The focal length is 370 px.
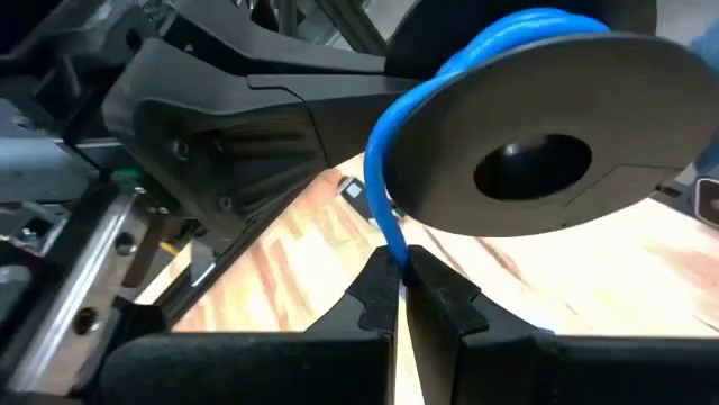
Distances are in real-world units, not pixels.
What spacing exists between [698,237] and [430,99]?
266 mm

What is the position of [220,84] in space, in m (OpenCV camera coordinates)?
(-0.039, -0.034, 0.100)

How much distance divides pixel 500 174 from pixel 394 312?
4.0 cm

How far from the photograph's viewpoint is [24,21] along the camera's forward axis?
0.325 ft

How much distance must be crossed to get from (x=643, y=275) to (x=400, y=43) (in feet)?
0.81

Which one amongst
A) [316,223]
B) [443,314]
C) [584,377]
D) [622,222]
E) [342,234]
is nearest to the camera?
[584,377]

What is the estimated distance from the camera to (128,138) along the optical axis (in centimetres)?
8.6

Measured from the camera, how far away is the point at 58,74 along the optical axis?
98 millimetres

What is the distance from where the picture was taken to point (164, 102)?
0.293 feet

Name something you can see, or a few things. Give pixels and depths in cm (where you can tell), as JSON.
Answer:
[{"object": "blue strand", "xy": [382, 214]}, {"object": "grey disc", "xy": [528, 125], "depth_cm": 6.8}]

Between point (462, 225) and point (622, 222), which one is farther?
point (622, 222)

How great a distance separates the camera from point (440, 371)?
70 millimetres

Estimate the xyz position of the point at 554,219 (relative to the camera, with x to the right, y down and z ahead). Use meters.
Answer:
(0.049, 0.004, 0.092)

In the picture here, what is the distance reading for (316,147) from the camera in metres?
0.11

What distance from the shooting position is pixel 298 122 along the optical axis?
0.336 feet

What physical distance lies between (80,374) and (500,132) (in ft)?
0.36

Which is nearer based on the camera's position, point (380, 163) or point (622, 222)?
point (380, 163)

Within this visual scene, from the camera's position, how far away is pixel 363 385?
0.116ft
